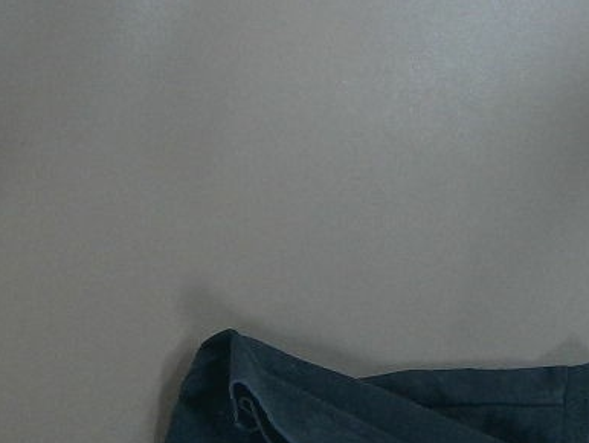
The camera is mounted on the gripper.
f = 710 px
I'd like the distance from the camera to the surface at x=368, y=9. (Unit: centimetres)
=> 32.6 centimetres
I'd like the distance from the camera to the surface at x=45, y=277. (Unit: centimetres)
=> 27.0 centimetres
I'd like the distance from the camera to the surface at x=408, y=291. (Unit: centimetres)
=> 31.3 centimetres
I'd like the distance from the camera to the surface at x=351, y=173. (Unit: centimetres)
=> 31.2 centimetres
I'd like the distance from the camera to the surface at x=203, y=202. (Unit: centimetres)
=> 29.1 centimetres
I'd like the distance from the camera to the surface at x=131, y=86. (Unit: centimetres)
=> 28.9 centimetres
